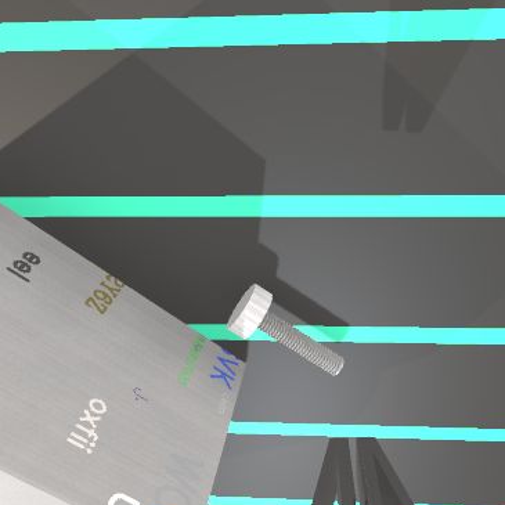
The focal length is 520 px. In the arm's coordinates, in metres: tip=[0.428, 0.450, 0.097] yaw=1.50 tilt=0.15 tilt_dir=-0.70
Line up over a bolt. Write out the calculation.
Bolt: pixel (292, 338)
Where the gripper would land: (352, 308)
Offset right in the image ≈ -0.022 m
Offset up in the image ≈ -0.006 m
Image right, in the arm's axes = (cos(yaw), sin(yaw)) = (cos(1.50), sin(1.50)) = (0.071, 0.997)
Image up, in the arm's axes = (-sin(yaw), cos(yaw)) = (-0.997, 0.071)
Move = offset right × image right + offset up × image up = -0.022 × (0.071, 0.997) + (-0.006) × (-0.997, 0.071) = (0.004, -0.022) m
Goal = tip + move = (0.428, 0.450) + (0.004, -0.022) = (0.432, 0.428) m
Distance to move = √(0.004² + (-0.022)²) = 0.022 m
Lined up before the move (within 0.02 m)? 0.022 ≥ 0.02, so no
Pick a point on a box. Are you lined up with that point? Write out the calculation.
Box: pixel (32, 412)
Where the gripper would land: (352, 308)
Offset right in the image ≈ -0.085 m
Offset up in the image ≈ 0.009 m (as if seen from straight overhead; perspective puts the point's pixel below the landing spot)
Image right, in the arm's axes = (cos(yaw), sin(yaw)) = (cos(1.50), sin(1.50)) = (0.071, 0.997)
Image up, in the arm's axes = (-sin(yaw), cos(yaw)) = (-0.997, 0.071)
Move = offset right × image right + offset up × image up = -0.085 × (0.071, 0.997) + 0.009 × (-0.997, 0.071) = (-0.015, -0.084) m
Goal = tip + move = (0.428, 0.450) + (-0.015, -0.084) = (0.413, 0.366) m
Distance to move = √((-0.015)² + (-0.084)²) = 0.085 m
Lined up (within 0.02 m)? 0.085 ≥ 0.02, so no
